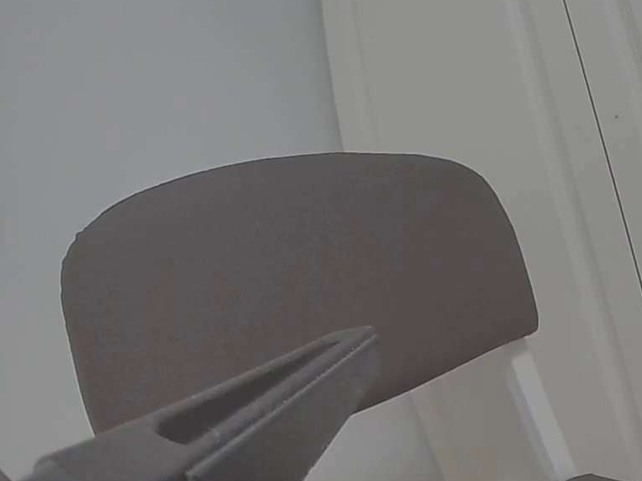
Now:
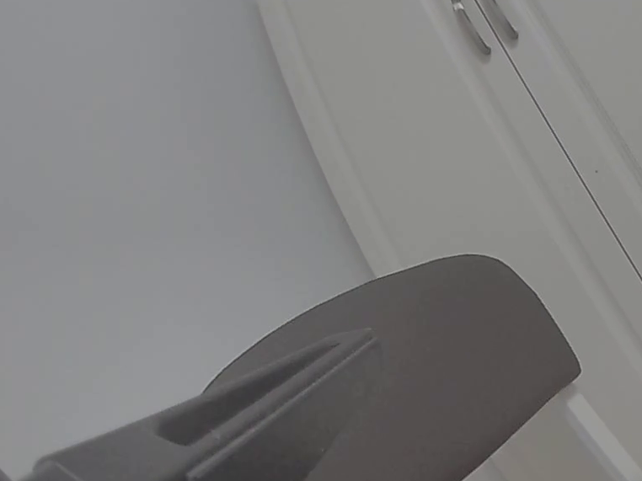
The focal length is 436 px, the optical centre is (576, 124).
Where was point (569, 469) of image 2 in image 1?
[493, 435]
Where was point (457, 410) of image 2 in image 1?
[386, 325]
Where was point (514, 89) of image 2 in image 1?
[553, 7]
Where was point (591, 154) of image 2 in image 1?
[617, 97]
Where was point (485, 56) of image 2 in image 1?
out of view
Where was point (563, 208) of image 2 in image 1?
[569, 147]
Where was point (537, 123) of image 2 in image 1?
[568, 49]
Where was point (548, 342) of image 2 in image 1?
[513, 283]
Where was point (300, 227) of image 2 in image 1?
[290, 106]
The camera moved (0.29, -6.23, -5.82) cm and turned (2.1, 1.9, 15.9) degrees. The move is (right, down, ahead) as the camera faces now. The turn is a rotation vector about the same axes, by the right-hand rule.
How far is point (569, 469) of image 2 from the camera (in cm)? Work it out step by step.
Same point in image 1: (493, 435)
Lens distortion: too large to triangulate
Depth by eye ≈ 58.2 cm
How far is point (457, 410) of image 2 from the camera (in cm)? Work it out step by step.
Same point in image 1: (386, 325)
Lens distortion: too large to triangulate
Depth by eye ≈ 35.3 cm
